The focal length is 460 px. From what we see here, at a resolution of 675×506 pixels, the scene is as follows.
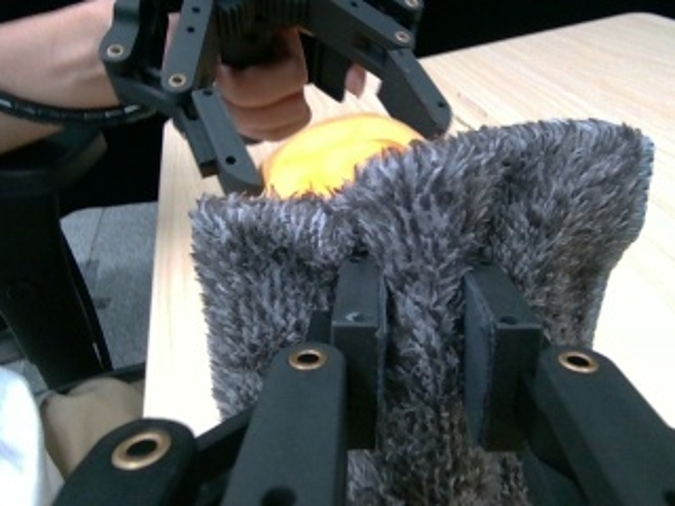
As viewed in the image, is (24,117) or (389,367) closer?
(389,367)

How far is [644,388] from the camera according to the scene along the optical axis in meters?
0.19

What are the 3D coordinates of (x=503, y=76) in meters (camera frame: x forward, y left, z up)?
(0.460, -0.171, 0.182)

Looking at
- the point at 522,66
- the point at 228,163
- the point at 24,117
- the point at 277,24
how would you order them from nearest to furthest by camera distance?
the point at 228,163, the point at 277,24, the point at 24,117, the point at 522,66

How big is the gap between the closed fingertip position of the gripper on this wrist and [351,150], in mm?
36

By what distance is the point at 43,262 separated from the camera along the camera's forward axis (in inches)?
16.68

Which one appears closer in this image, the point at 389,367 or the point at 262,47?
the point at 389,367

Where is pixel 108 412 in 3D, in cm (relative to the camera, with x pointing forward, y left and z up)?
(31.7, 15.2, -10.7)

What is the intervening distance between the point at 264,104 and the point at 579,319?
0.534 feet

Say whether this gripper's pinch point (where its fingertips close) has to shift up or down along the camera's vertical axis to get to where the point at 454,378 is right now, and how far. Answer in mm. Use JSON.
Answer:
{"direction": "down", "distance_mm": 18}

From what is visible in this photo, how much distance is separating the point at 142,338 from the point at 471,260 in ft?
4.07

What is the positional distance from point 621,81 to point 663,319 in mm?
304

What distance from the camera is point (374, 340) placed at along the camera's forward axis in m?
0.07

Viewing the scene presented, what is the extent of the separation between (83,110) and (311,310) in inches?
11.05

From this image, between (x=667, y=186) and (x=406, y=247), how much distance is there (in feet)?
0.96

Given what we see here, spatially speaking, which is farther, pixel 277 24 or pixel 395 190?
pixel 277 24

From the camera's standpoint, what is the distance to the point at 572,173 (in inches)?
3.49

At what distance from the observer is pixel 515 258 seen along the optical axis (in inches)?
3.63

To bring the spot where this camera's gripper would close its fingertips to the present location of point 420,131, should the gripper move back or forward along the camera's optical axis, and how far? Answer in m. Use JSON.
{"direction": "forward", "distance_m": 0.057}

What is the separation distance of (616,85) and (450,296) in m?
0.44

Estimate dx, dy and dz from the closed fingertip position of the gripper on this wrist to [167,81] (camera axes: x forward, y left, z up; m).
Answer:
(0.043, 0.073, 0.063)

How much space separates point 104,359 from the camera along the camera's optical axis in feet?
1.68

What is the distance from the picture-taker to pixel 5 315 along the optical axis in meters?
0.45

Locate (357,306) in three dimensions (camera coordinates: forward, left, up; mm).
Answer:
(76, -3, -9)

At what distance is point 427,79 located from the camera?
164mm

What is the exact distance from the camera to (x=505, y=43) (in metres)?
0.54

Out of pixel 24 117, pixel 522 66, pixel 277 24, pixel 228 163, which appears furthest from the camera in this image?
pixel 522 66
